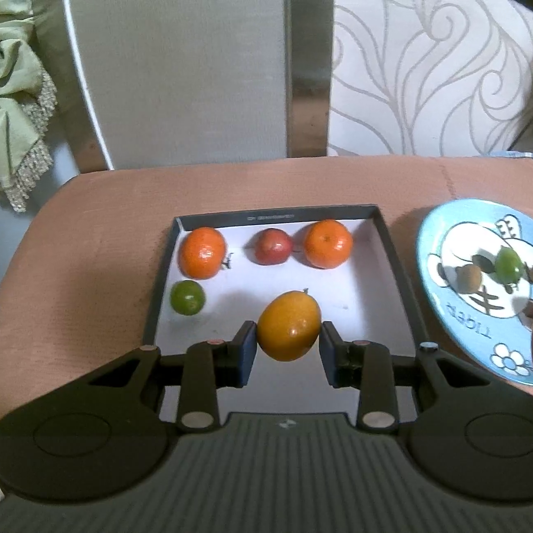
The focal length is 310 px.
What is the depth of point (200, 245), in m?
0.230
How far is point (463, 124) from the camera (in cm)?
46.3
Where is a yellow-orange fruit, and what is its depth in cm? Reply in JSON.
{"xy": [288, 326], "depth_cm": 13.5}
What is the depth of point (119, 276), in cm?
25.6
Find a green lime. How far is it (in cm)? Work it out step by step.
Position in the image: (187, 297)
Opposite edges: (187, 280), (187, 315)
Span in the image = 315 - 280 = 35 px
Physical span ~ 2.6 cm
Distance from the camera = focal length * physical span / span in the image = 310 * 2.6 / 35 = 23.0 cm
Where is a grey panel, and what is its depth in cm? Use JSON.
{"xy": [191, 82], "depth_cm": 33.8}
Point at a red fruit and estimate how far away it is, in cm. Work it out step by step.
Position in the image: (274, 246)
Opposite edges: (254, 247), (293, 247)
Span in the image = 293 - 254 = 39 px
Physical span ~ 3.1 cm
Distance from the camera = focal length * physical span / span in the image = 310 * 3.1 / 39 = 24.6 cm
